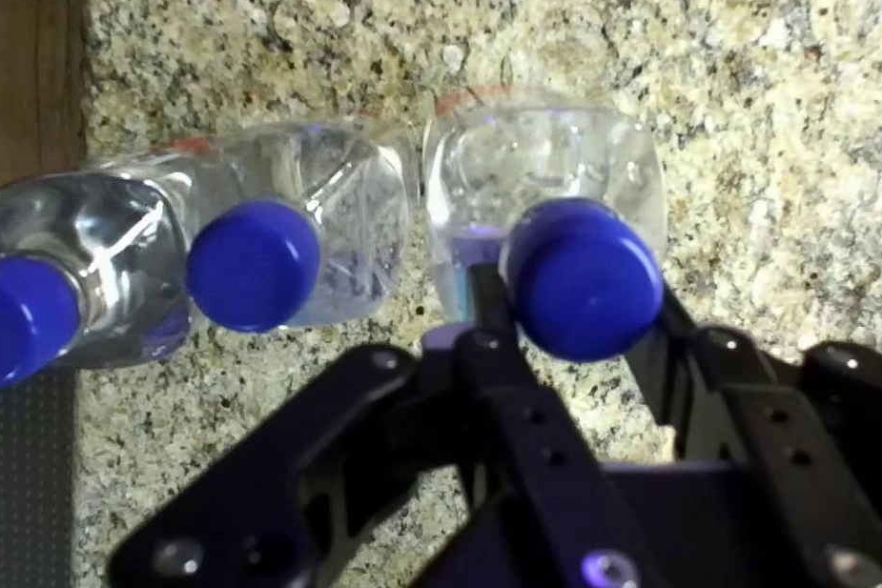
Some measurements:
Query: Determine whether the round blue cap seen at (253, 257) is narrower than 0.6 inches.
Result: No.
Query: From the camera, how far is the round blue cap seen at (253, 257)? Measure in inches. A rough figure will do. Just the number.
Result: 6
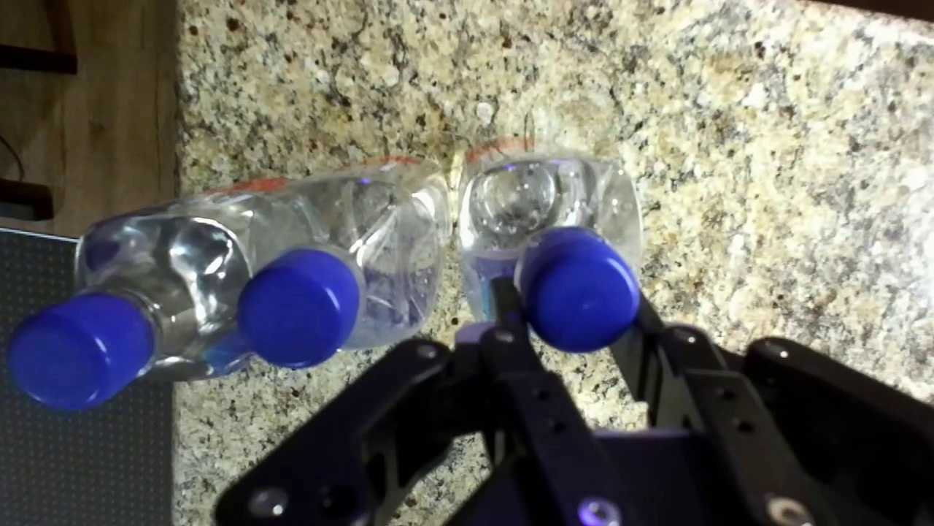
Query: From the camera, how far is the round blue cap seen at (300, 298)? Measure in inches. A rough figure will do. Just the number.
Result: 5
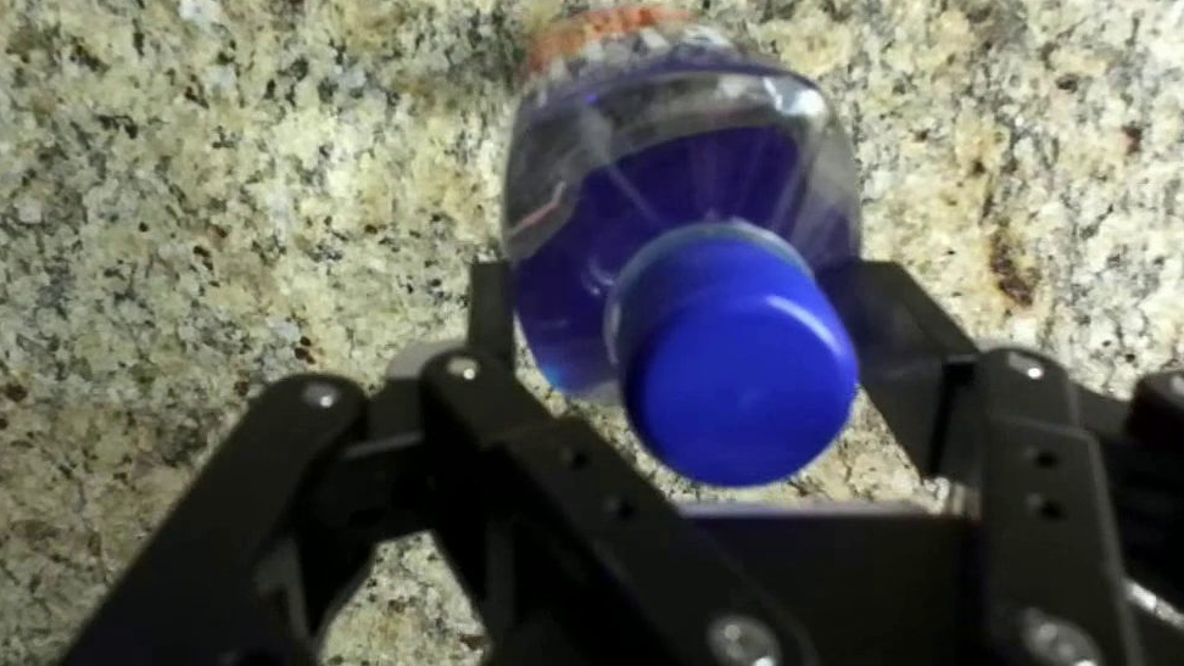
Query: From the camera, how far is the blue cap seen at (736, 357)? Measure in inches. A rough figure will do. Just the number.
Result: 5
